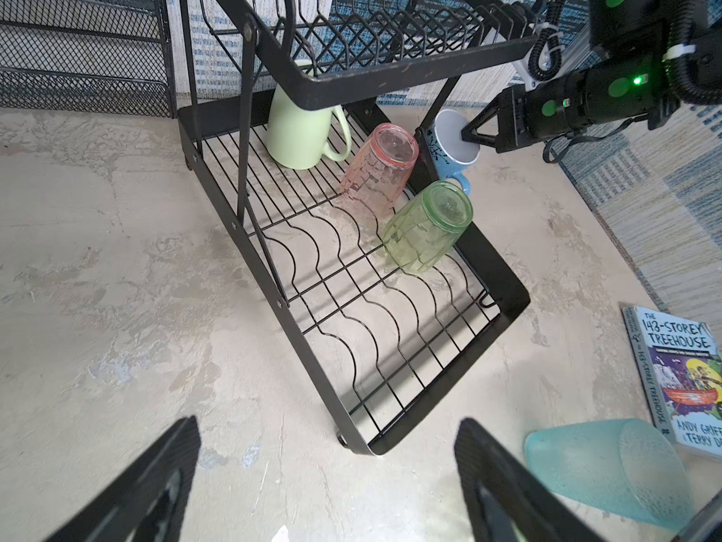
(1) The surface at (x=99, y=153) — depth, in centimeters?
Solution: It's about 34.2 cm away.
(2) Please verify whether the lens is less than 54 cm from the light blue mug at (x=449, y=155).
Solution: Yes.
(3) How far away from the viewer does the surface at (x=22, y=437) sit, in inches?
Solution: It's 8.9 in away.
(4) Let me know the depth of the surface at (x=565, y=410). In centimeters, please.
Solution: About 44.9 cm from the camera.
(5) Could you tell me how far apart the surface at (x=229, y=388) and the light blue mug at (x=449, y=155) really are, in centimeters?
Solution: About 38.1 cm, straight-line.
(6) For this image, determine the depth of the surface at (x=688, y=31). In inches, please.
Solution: The surface at (x=688, y=31) sits about 10.1 in away.
